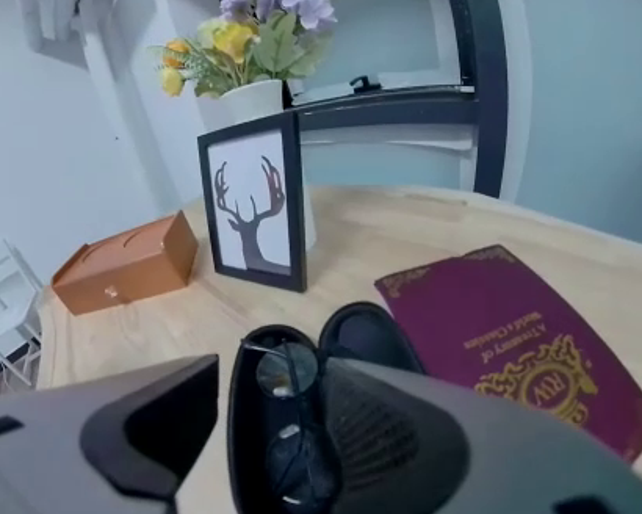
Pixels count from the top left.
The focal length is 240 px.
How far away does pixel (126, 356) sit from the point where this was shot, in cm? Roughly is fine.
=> 22 cm
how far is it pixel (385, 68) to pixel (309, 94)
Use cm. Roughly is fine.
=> 39 cm
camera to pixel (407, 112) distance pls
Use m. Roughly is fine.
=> 0.65 m
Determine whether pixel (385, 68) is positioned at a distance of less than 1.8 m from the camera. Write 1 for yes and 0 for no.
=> 1
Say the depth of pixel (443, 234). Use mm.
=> 349 mm
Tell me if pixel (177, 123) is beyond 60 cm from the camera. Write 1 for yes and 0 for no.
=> 1
